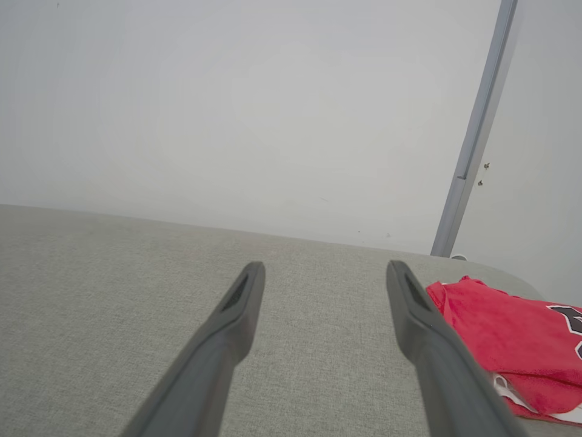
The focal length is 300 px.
Looking through the camera, the spot at pixel x=194, y=350 is about 7.7 centimeters away.
From the viewpoint of this photo, the spot at pixel x=271, y=405 is 23.1 centimeters away.
The camera is separated from the spot at pixel x=21, y=60 by 61.5 centimeters.
